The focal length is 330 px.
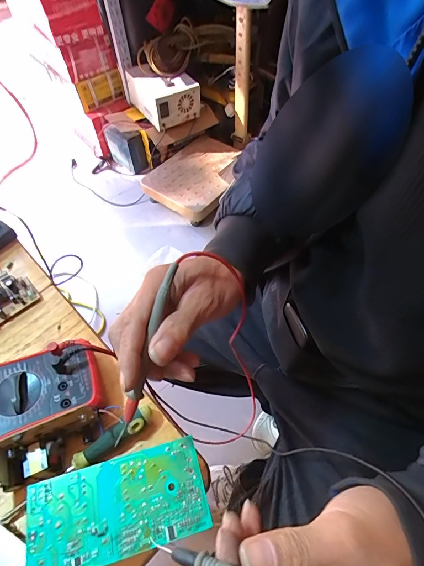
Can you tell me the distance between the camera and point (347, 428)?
0.419m

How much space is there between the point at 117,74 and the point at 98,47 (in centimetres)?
15.1

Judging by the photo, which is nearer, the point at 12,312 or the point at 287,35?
the point at 287,35

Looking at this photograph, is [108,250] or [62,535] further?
[108,250]

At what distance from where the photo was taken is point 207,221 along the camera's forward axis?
1270 millimetres

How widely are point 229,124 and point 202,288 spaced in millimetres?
1337

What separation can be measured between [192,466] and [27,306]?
30.2cm

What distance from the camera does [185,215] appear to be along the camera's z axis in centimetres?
127.8

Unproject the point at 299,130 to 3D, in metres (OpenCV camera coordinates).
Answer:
(0.065, -0.113, 0.244)

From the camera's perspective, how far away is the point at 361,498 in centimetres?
21.0

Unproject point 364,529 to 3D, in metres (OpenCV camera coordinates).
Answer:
(0.089, 0.145, 0.194)

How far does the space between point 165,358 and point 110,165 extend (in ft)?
4.802

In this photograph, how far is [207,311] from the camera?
26.7 centimetres

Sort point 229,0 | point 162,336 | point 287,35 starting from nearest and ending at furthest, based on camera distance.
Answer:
point 162,336 < point 287,35 < point 229,0

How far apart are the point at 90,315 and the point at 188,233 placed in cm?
47.3

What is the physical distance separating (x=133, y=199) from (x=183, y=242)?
1.021 feet

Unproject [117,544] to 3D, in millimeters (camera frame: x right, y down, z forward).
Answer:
(-75, 209, 265)

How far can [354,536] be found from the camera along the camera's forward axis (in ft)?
0.625

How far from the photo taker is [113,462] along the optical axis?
295 millimetres

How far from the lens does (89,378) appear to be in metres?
0.350

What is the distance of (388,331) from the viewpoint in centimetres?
29.2

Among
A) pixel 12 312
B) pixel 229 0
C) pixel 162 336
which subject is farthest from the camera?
pixel 229 0
